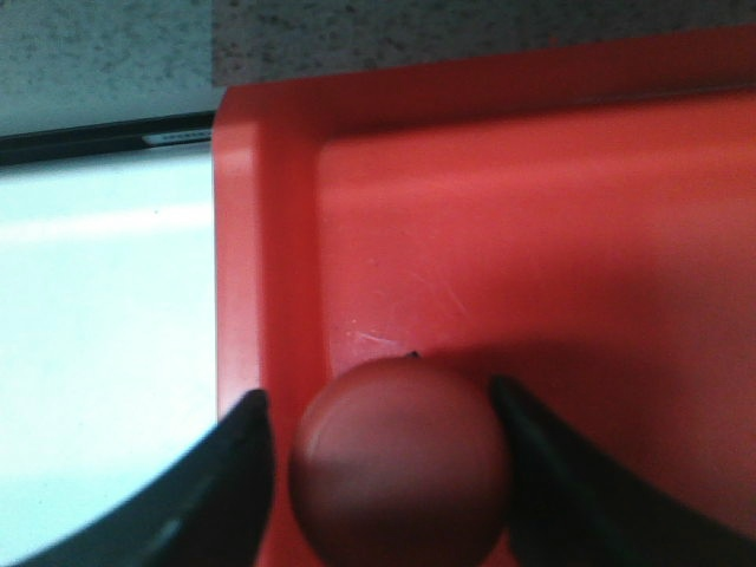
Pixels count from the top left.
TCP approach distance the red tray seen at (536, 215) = 8.1 cm.
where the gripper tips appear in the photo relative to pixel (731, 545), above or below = Above.
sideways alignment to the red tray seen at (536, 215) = Right by 4.8 cm.
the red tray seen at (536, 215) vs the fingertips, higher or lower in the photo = Higher.
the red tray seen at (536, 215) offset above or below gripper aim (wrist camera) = Up by 2.2 cm.
